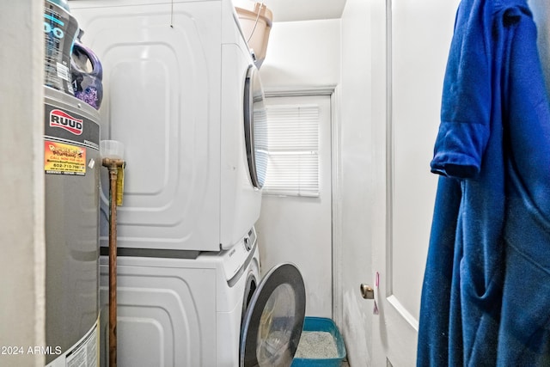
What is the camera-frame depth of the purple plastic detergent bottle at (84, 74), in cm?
74.3
